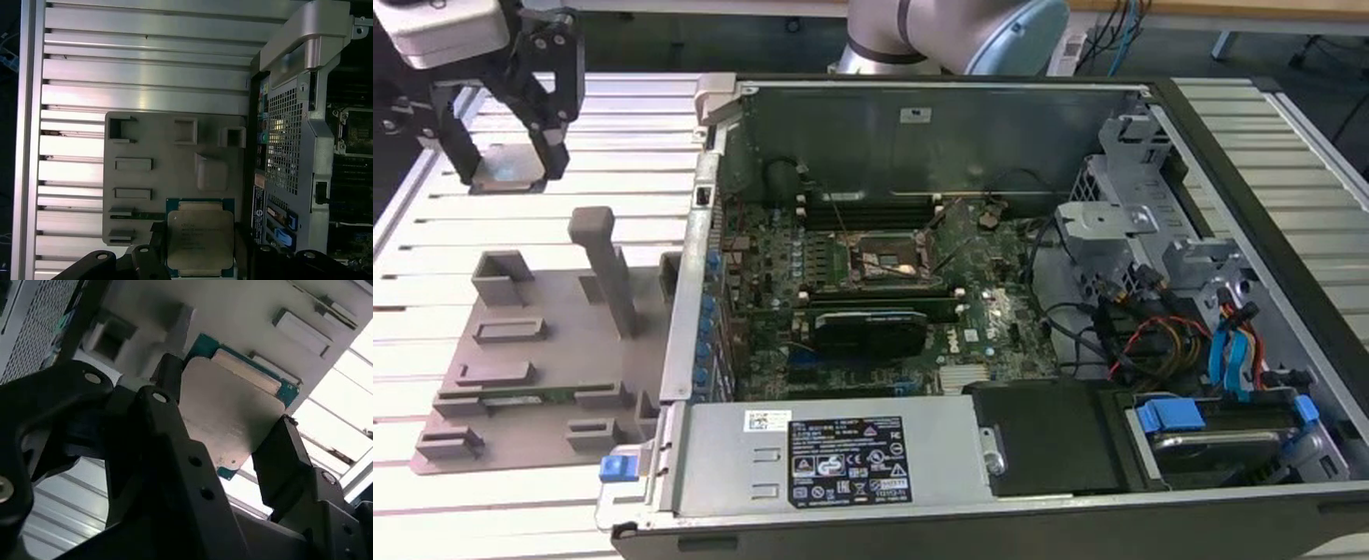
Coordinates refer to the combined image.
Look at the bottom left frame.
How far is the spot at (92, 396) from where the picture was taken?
About 9.9 cm
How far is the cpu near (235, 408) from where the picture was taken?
About 14.1 cm
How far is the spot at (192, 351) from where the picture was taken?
About 13.4 cm
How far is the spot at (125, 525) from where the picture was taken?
About 7.4 cm
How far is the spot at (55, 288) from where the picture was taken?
About 23.8 cm
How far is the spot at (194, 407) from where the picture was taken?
About 14.2 cm
